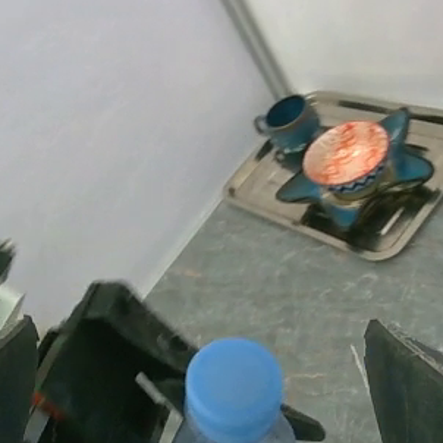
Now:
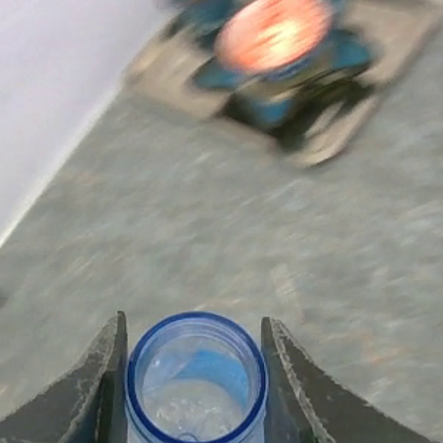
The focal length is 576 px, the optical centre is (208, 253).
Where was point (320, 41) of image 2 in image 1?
[384, 160]
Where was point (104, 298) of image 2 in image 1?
hidden
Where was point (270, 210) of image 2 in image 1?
[345, 299]
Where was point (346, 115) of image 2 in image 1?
[409, 219]
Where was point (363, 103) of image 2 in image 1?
[422, 209]
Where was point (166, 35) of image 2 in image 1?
[259, 156]
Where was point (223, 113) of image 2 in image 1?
[305, 219]
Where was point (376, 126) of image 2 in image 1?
[434, 228]
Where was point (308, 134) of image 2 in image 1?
[376, 236]
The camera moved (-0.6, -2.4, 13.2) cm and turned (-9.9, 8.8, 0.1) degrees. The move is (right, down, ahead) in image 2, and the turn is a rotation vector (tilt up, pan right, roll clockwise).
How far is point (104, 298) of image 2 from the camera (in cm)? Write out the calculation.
Same point in image 1: hidden, so can't triangulate
Estimated depth ≈ 63.1 cm
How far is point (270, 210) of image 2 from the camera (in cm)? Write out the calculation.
Same point in image 1: (345, 299)
Lens distortion: small
Corrected for the turn = (345, 299) rotated by (9.9, -8.8, -0.1) degrees = (254, 199)
Disparity in x = 254 − 270 = -16 px
Pixels from centre = 254 − 208 = 46 px
Depth = (focal length × move right − pixels from centre × move ahead) ÷ disparity = (576 × (-0.6) − 46 × 13.2) ÷ (-16) = (-345.6 − 607.2) ÷ (-16) = -952.8 ÷ (-16) = 59.5 cm
